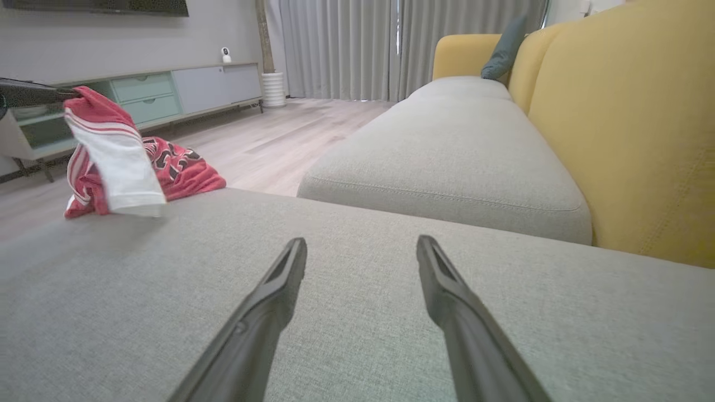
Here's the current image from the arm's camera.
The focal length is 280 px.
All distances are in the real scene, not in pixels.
distance from the spot at pixel (389, 196) to the spot at pixel (318, 50):
149.3 in.
range to the spot at pixel (498, 304):
8.2 in.
nearer the camera, the spot at pixel (373, 65) or the spot at pixel (72, 211):
The spot at pixel (72, 211).
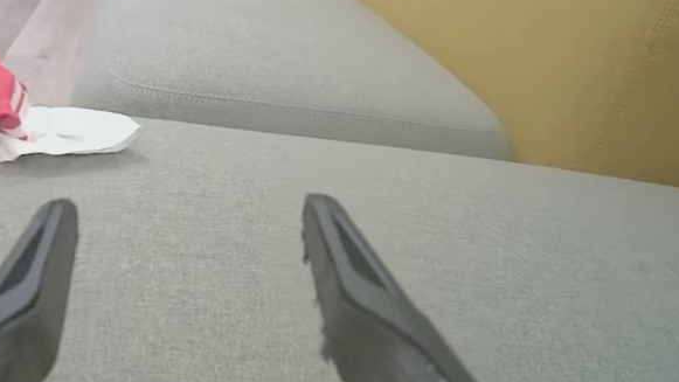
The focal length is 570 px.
distance from the spot at pixel (11, 338) to the spot at pixel (354, 21):
39.8 in.
range to the spot at pixel (228, 313):
11.1 in.
nearer the camera, the spot at pixel (565, 187) or the spot at pixel (217, 101):
The spot at pixel (565, 187).
